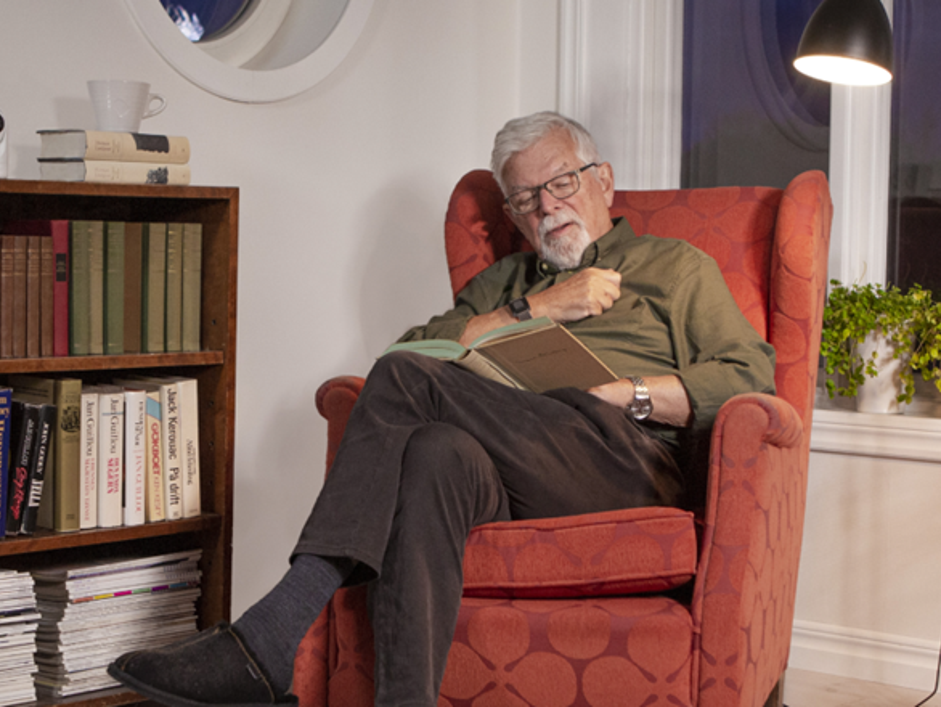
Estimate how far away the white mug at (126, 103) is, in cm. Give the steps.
Edges: (92, 106), (166, 106)
Physical size ≈ 12.4 cm
Apparent size = 166 − 92 = 74 px
Focal length ≈ 1290 px
Depth = focal length × physical size ÷ apparent size = 1290 × 12.4 ÷ 74 = 216.2 cm
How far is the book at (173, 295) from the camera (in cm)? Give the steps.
Edges: (173, 223), (173, 352)
Physical size ≈ 22.1 cm
Apparent size = 352 − 223 = 129 px
Depth = focal length × physical size ÷ apparent size = 1290 × 22.1 ÷ 129 = 221.0 cm
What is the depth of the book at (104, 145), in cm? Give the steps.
Edges: (40, 144), (189, 149)
Physical size ≈ 24.3 cm
Apparent size = √((189 − 40)² + (149 − 144)²) = 149 px
Depth = focal length × physical size ÷ apparent size = 1290 × 24.3 ÷ 149 = 210.4 cm
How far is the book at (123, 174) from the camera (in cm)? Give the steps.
Edges: (39, 169), (190, 175)
Physical size ≈ 24.7 cm
Apparent size = √((190 − 39)² + (175 − 169)²) = 151 px
Depth = focal length × physical size ÷ apparent size = 1290 × 24.7 ÷ 151 = 211.0 cm
